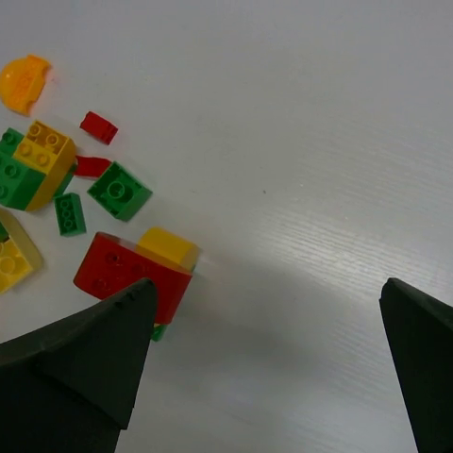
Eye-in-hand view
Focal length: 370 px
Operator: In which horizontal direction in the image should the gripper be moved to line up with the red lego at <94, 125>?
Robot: left
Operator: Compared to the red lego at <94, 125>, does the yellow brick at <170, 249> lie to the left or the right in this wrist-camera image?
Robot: right
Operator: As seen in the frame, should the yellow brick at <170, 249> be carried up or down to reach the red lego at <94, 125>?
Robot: up
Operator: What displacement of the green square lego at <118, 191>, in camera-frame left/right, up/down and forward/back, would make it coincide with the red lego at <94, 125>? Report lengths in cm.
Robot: left by 2.0; up by 5.2; forward by 0.3
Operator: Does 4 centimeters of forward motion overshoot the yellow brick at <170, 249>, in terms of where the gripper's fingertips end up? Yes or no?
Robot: no
